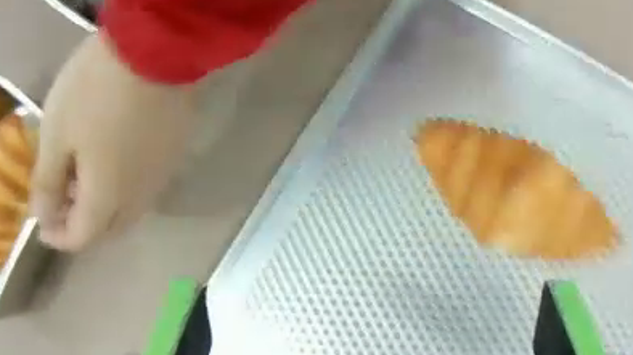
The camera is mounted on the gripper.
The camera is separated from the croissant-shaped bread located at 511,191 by 33.3 centimetres.
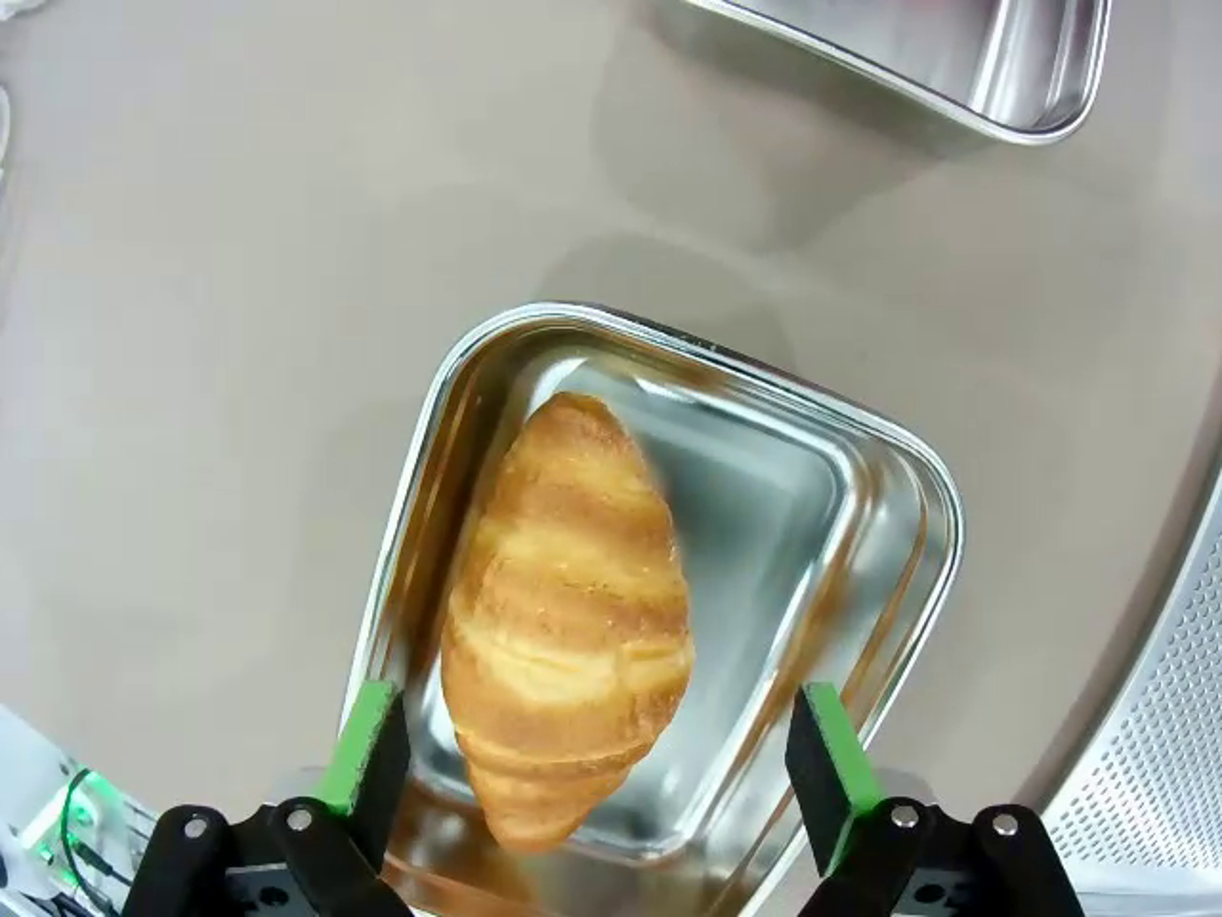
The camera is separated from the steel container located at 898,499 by 18.0 centimetres.
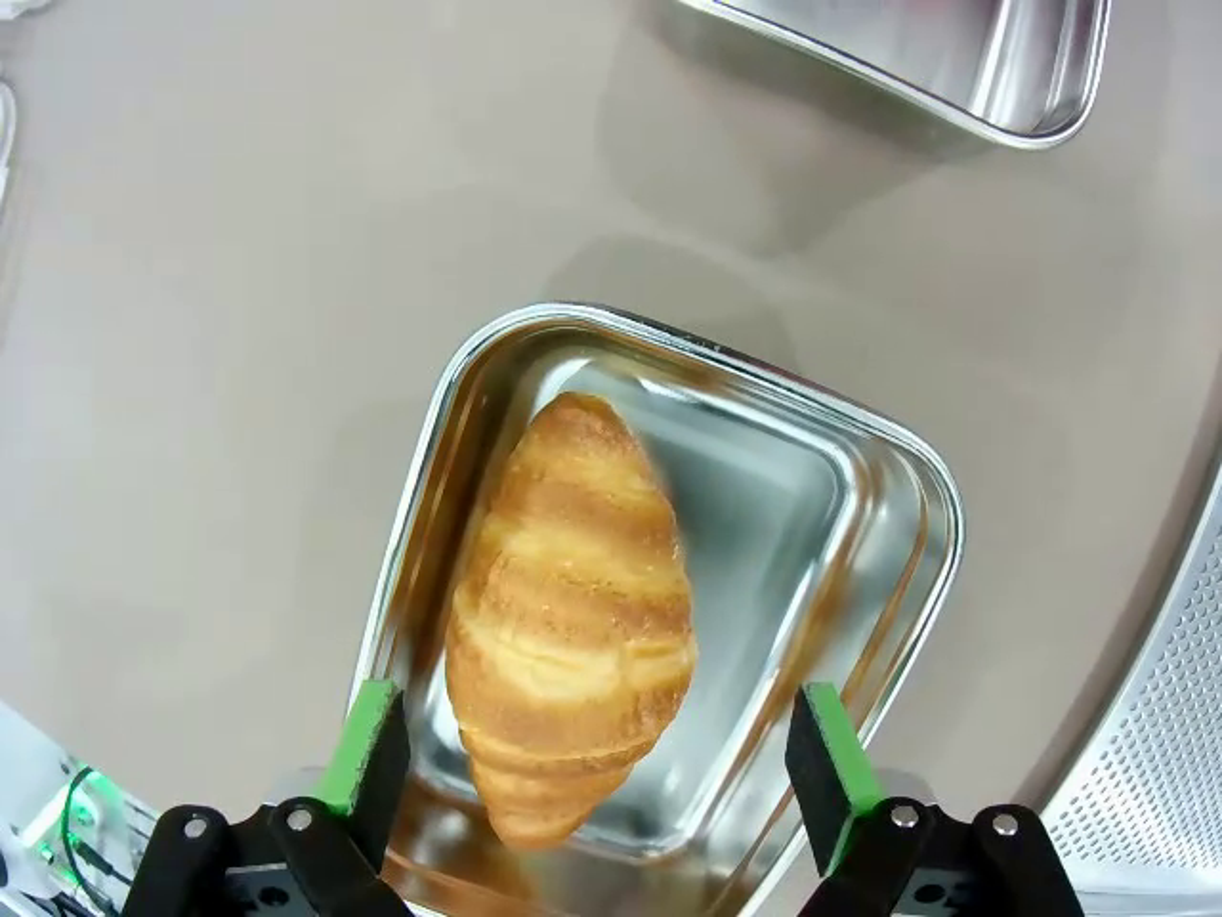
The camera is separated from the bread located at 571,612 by 16.9 centimetres.
